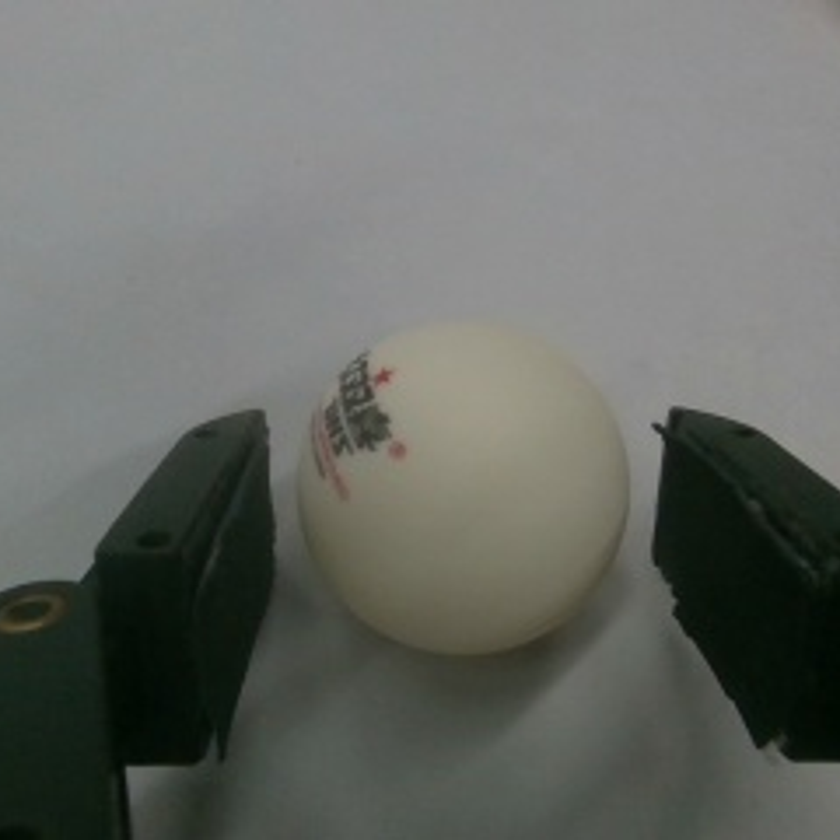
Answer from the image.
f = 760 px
What would you say the width of the white ping-pong ball located at [463, 484] is? (Unit: meters) Roughly is fine.
0.04
How far is the white ping-pong ball located at [463, 484] from me, looking through this camera? (Unit: meters) Roughly is fine.
0.08
